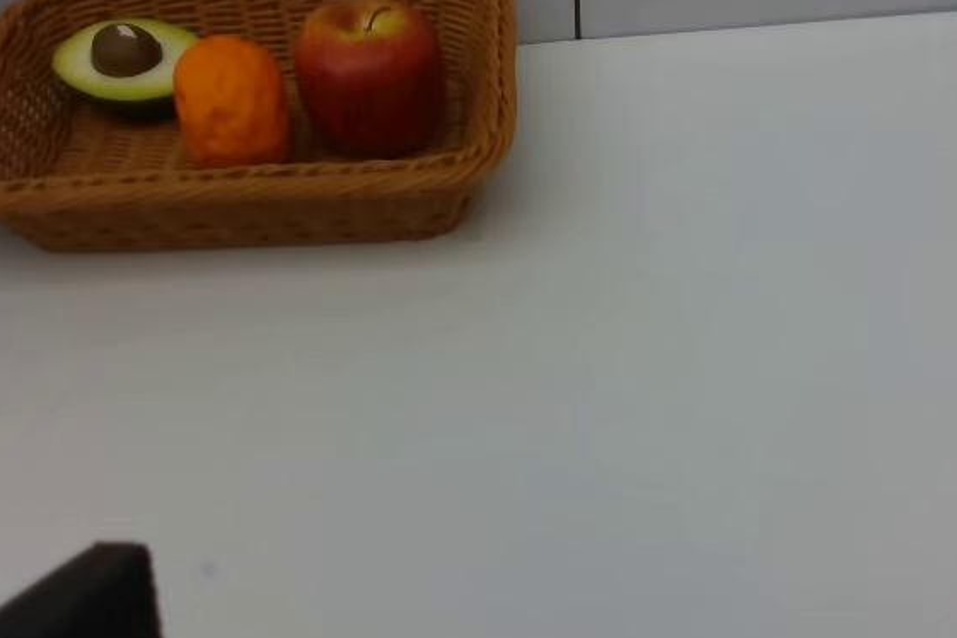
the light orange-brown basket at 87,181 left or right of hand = left
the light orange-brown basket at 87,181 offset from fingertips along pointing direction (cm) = 38.8
